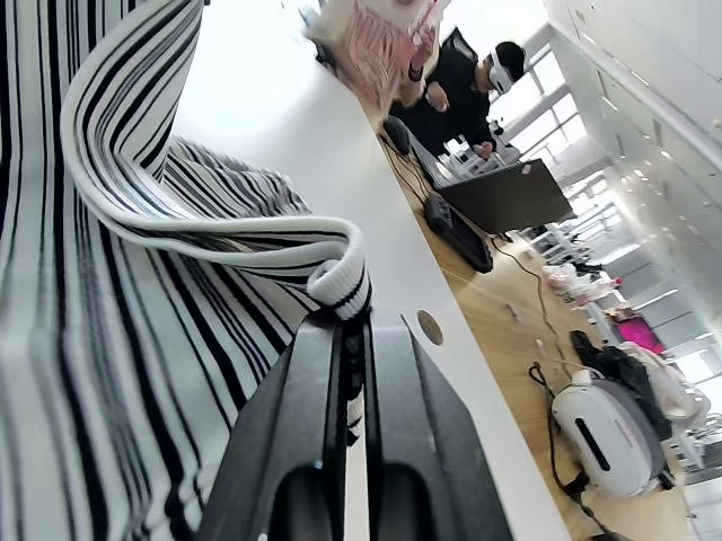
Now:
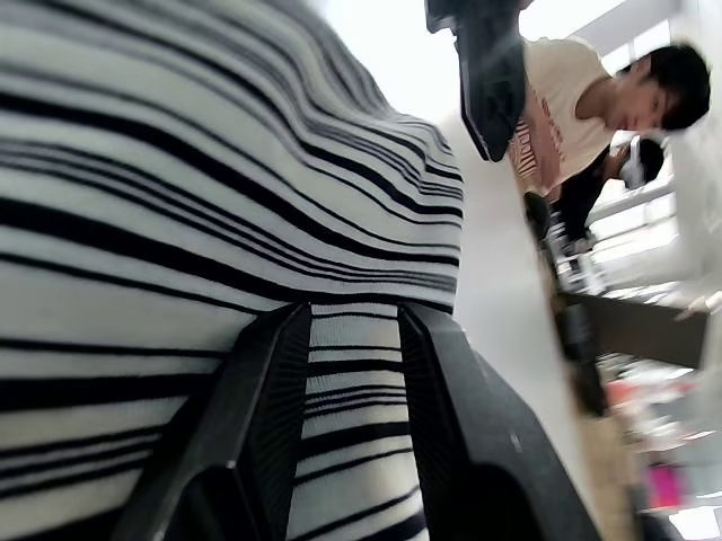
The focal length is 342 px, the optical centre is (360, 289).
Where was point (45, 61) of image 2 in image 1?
out of view
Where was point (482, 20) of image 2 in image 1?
out of view
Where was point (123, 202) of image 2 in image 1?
out of view
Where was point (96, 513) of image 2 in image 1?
on the gripper
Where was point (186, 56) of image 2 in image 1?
out of view
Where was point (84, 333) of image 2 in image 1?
out of view
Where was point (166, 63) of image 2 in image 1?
out of view
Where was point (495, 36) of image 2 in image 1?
out of view
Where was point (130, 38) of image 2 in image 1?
out of view
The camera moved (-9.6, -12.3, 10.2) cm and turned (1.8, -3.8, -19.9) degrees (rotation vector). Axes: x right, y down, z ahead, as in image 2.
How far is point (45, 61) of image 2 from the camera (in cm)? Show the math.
In image 1: out of view, so can't triangulate
Estimated depth ≈ 7.1 cm
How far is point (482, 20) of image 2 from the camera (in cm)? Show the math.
In image 1: out of view, so can't triangulate
Estimated depth ≈ 16.3 cm
